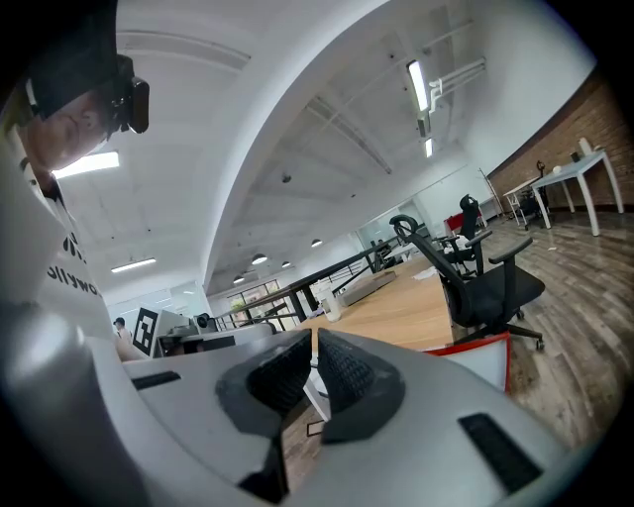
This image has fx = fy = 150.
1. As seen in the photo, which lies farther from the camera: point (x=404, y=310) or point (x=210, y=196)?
point (x=210, y=196)
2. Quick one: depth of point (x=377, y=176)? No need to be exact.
approximately 5.34 m
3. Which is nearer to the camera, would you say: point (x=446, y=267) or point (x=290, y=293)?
point (x=446, y=267)
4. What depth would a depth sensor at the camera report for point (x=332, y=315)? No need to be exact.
approximately 0.70 m
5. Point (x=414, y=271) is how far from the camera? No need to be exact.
approximately 0.87 m
